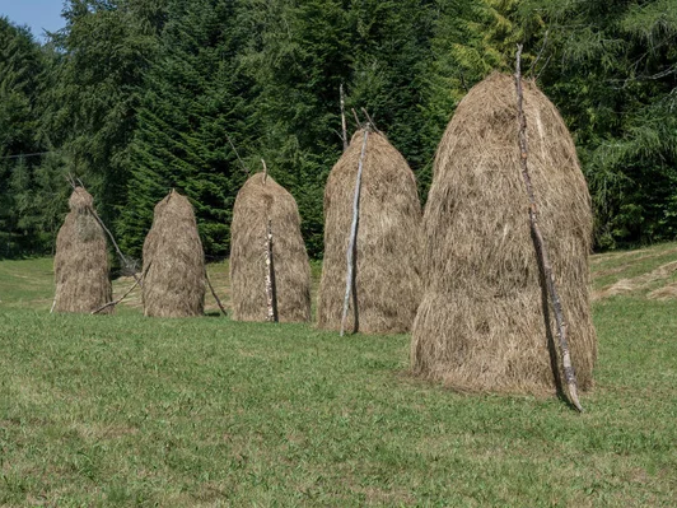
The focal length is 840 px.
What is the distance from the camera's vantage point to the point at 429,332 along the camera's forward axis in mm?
11085

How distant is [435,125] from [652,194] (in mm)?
12022

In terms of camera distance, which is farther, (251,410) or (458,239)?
(458,239)

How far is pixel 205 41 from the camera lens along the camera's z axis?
171 ft

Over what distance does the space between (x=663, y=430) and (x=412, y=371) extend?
144 inches

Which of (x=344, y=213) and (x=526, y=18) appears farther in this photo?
(x=526, y=18)

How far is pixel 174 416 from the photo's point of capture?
859cm

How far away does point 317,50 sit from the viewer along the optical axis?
44.7 m

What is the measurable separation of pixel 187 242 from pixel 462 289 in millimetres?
13270

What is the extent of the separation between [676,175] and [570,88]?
260 inches

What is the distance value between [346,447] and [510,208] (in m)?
4.32

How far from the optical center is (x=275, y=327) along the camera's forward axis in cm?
1824

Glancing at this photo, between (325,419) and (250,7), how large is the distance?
6045 cm

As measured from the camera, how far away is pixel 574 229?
10682mm

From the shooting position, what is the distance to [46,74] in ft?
262

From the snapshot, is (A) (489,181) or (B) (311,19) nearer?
(A) (489,181)

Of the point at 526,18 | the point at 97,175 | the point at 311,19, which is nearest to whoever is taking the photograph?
the point at 526,18

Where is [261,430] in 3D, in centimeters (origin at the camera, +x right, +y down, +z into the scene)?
(-74, 170, 810)

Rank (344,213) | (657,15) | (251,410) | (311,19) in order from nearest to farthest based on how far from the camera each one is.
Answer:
1. (251,410)
2. (344,213)
3. (657,15)
4. (311,19)

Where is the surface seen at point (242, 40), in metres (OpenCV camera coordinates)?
(-6.22, -13.85, 54.48)

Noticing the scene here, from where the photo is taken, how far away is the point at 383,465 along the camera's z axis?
23.5 feet

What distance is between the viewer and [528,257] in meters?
10.4

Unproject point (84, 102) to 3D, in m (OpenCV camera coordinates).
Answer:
(-16.70, -9.97, 55.51)
